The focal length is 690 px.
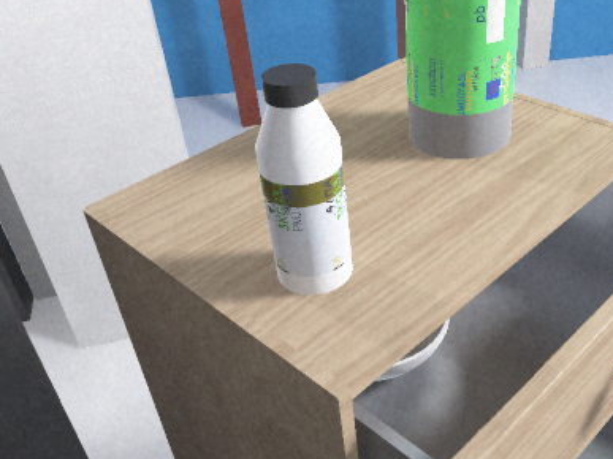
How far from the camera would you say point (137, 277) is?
21.02 inches

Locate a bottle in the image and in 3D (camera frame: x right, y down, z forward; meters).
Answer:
(303,184), at (-0.001, -0.026, 0.395)

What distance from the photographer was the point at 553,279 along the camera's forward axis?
629 mm

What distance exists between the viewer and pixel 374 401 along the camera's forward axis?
1.770 feet

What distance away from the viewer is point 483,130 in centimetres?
54.4

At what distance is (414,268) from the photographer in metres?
0.452

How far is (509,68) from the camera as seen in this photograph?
527 millimetres

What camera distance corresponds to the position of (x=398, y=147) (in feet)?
1.916

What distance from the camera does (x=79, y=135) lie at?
197.1cm
